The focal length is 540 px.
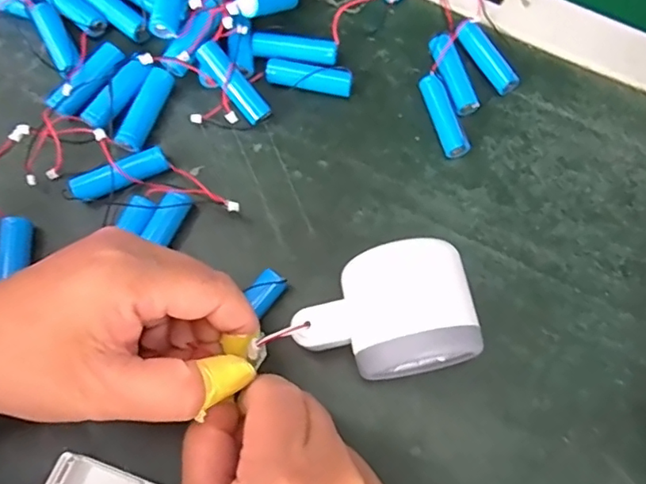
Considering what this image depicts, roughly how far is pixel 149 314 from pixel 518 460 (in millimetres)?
186

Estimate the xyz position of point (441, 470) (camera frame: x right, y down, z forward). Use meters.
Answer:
(0.058, 0.112, 0.258)

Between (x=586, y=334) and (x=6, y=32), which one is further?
(x=6, y=32)

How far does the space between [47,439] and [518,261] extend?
0.834 feet

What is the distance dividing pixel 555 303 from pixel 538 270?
0.020 m

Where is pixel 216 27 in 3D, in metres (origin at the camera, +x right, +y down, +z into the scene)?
(-0.059, -0.121, 0.315)

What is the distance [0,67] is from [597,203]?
0.361 m

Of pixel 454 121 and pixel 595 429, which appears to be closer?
pixel 595 429

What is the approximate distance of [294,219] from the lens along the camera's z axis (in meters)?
0.306

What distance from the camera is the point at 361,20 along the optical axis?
1.145 feet

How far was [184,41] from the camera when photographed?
31.5 centimetres

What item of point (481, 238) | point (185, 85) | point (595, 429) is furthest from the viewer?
point (185, 85)

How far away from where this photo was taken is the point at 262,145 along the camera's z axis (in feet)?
1.055

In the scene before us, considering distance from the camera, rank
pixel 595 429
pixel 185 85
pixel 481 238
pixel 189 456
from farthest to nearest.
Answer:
1. pixel 185 85
2. pixel 481 238
3. pixel 595 429
4. pixel 189 456

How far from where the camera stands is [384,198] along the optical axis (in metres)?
0.306

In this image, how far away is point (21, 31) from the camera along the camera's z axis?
13.92 inches

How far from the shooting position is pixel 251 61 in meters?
0.333

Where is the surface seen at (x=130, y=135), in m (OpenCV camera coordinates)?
(-0.107, -0.060, 0.320)

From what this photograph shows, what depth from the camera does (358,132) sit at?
1.058 ft

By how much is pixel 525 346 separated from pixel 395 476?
9.5 cm

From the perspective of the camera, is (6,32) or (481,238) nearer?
(481,238)

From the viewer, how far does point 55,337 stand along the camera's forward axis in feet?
0.679

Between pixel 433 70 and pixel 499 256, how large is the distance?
0.386ft
